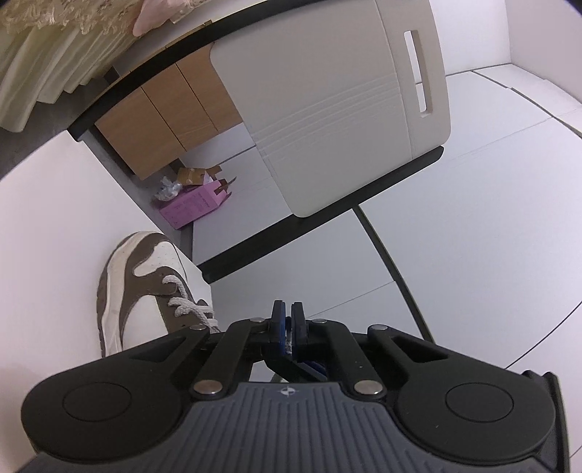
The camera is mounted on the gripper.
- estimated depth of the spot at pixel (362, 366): 7cm
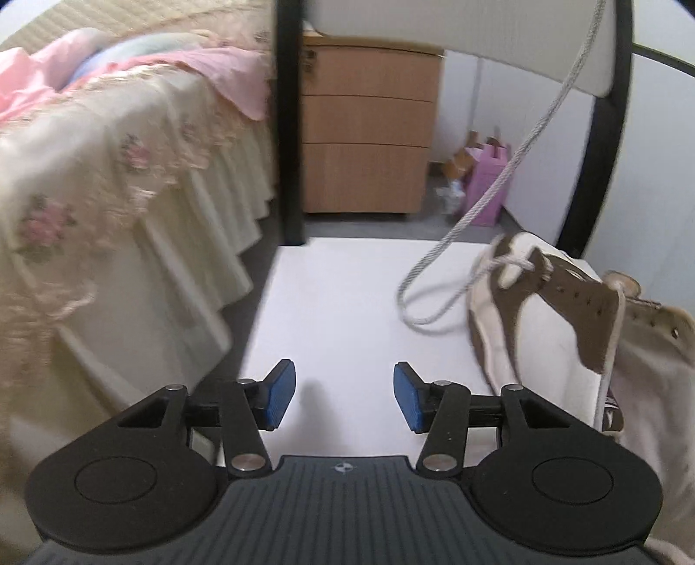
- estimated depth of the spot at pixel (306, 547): 4cm
